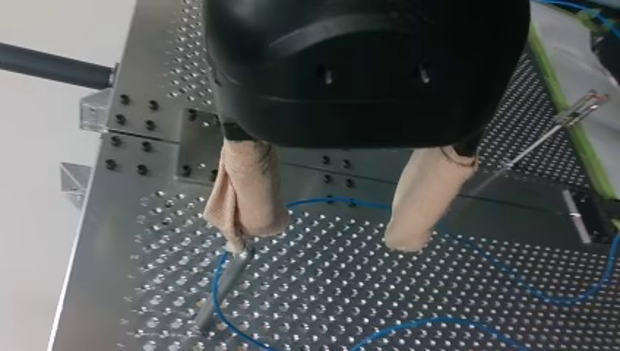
[request] How far does the camera sit from pixel 21,171, in m? Answer in a sentence.
[reply] I'd estimate 0.438 m.
[request] Can you tell how far pixel 600,160 is from the camera, in m? Tell me briefly.
[reply] Approximately 0.848 m.
[request] What's the distance to pixel 104,170 from the camera position, in m? Answer in a sentence.
[reply] Pixel 104,170 sits about 0.444 m away.
[request] Which sits in front relative to the camera, pixel 177,50 or pixel 151,242? Tell me briefly.
[reply] pixel 151,242
[request] I need the actual distance from pixel 151,242 to pixel 104,170, not the on-screen one. Measure in m. Tell me briefly.
[reply] About 0.090 m apart.
[request] Depth estimate for pixel 503,122, please. Measure in m. Tell me briefly.
[reply] Close to 0.784 m.
